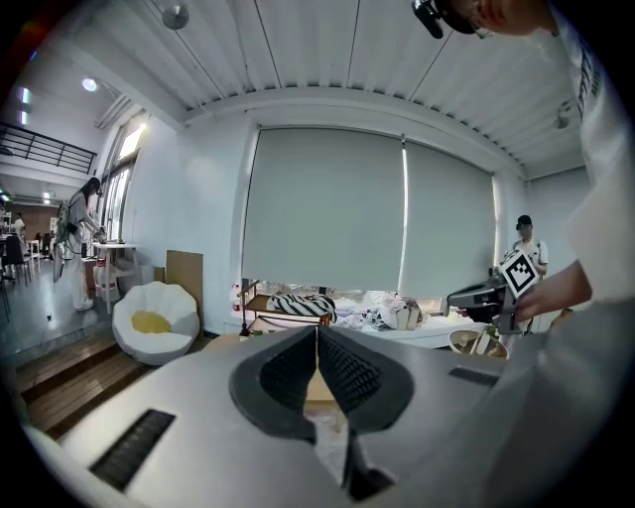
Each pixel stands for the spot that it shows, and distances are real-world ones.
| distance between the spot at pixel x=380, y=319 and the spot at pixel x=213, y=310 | 177 cm. |
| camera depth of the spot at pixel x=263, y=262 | 155 cm. |
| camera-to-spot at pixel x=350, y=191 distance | 147 cm. |
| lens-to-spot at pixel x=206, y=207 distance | 134 cm. |
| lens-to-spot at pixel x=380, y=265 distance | 151 cm. |
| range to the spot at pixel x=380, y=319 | 139 cm. |
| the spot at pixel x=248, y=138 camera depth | 133 cm. |
